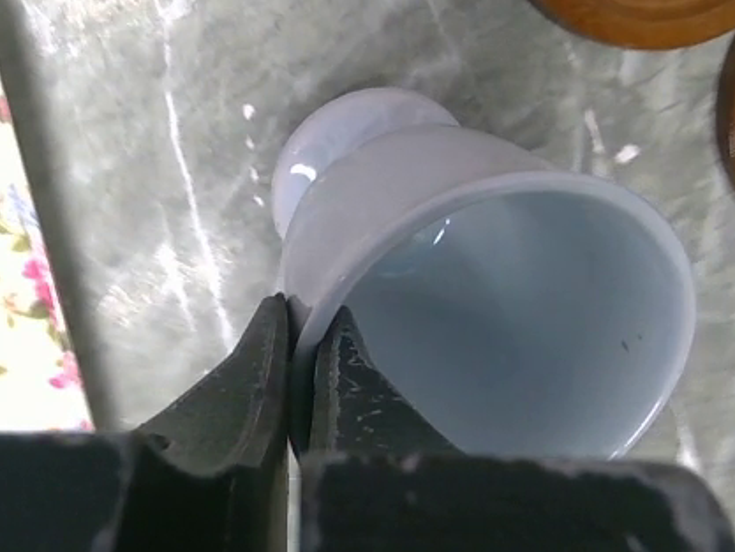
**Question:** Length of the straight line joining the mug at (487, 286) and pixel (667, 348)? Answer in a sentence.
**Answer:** A straight line from the mug at (487, 286) to pixel (667, 348) would be 5.2 centimetres long.

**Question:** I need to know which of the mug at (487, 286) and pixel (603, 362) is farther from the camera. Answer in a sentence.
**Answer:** Between the mug at (487, 286) and pixel (603, 362), the object deeper in the scene is the mug at (487, 286).

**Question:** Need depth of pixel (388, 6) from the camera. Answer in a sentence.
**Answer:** The photo places pixel (388, 6) at a depth of 20.4 centimetres.

